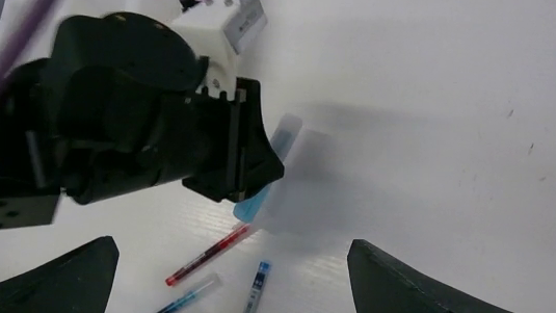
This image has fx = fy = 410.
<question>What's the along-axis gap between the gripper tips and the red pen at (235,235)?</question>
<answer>6.7 inches.</answer>
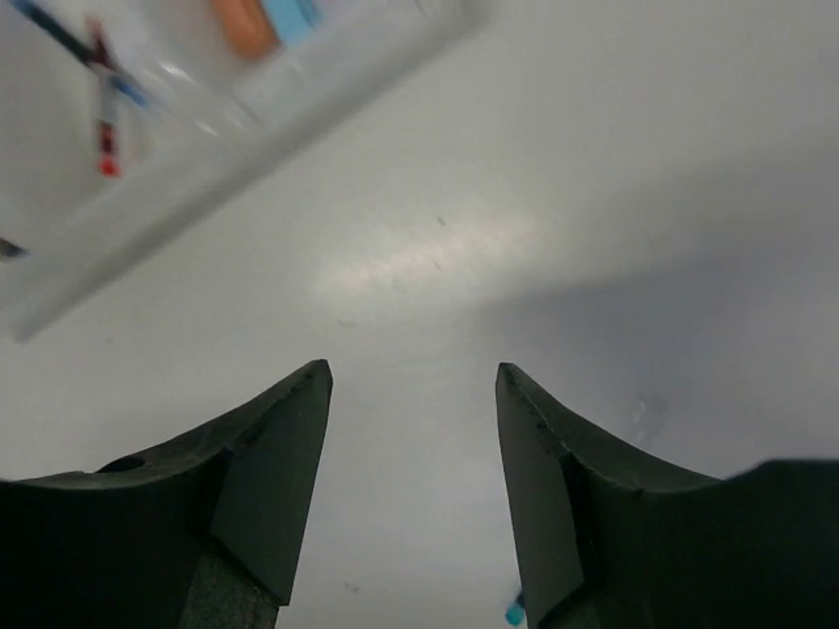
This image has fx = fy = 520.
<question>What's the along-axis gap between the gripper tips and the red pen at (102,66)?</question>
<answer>9.1 inches.</answer>
